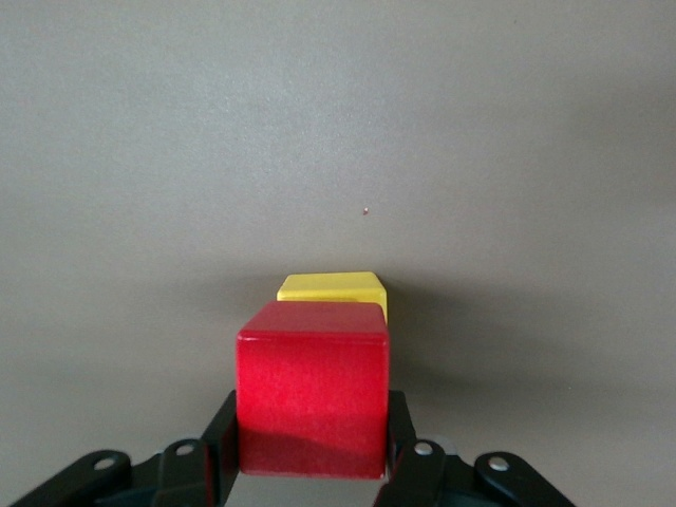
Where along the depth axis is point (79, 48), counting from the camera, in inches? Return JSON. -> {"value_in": 8.2}
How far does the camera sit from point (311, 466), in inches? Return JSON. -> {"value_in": 5.2}
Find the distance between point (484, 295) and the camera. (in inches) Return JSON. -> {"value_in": 9.2}
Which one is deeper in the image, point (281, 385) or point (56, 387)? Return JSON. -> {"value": "point (56, 387)"}
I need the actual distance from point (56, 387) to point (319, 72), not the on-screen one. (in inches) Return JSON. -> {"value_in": 9.1}
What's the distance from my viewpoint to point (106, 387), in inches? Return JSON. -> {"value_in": 9.3}
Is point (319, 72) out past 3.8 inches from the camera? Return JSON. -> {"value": true}
